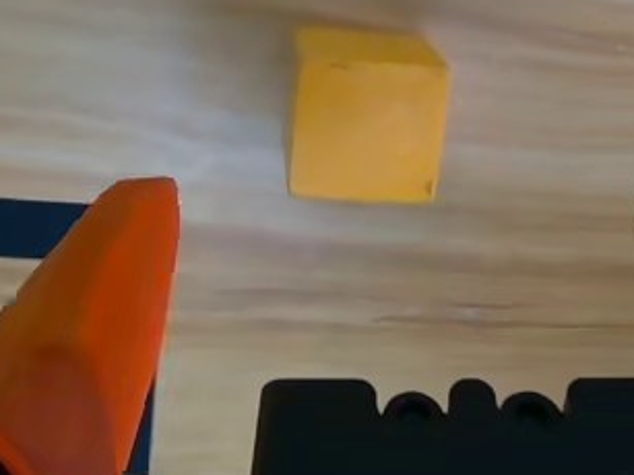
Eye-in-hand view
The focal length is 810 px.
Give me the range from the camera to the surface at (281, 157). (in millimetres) I'd estimate 254 mm.
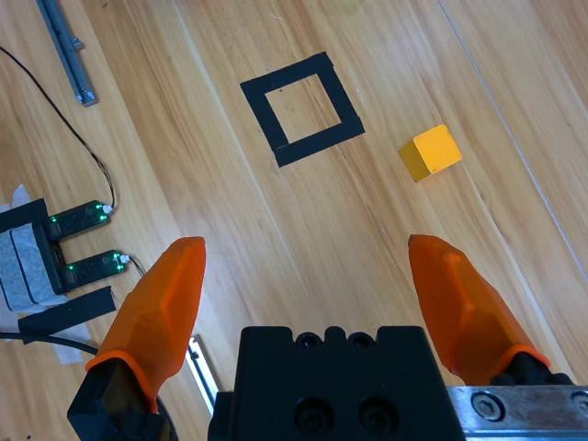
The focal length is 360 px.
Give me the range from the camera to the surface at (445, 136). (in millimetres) I'd estimate 357 mm.
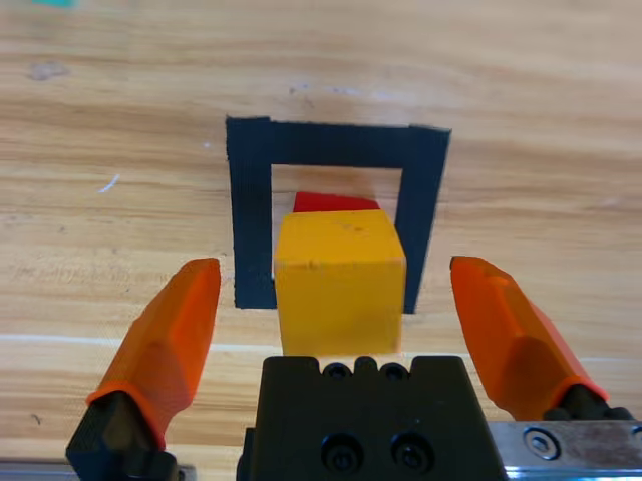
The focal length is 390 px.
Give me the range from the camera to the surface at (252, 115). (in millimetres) I'd estimate 176 mm.
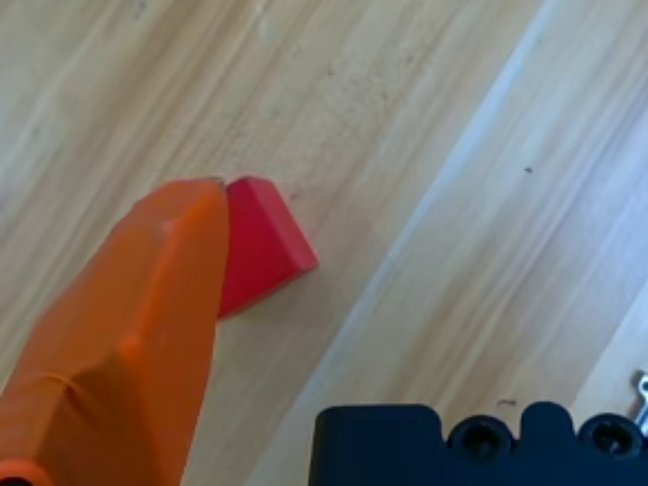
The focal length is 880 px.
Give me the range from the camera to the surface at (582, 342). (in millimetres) I'd estimate 336 mm.
